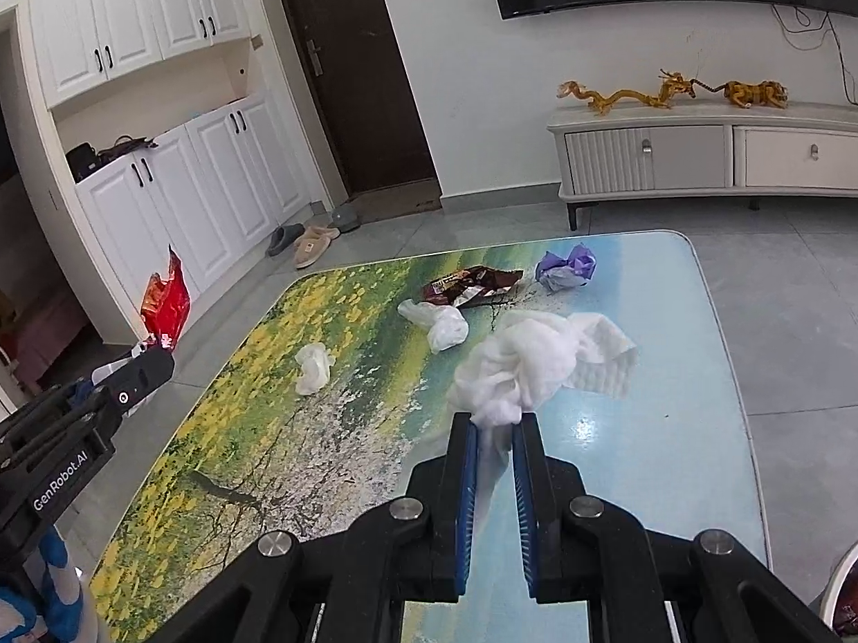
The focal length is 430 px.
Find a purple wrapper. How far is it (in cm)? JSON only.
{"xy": [567, 267], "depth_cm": 42.2}
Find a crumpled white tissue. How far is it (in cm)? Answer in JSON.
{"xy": [535, 362], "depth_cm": 12.0}
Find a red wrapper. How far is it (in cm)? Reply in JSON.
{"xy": [166, 303], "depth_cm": 18.2}
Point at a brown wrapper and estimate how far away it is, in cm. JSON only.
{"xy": [469, 284], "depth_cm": 45.2}
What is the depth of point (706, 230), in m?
1.368
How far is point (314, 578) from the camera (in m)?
0.063
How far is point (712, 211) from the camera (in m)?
1.473
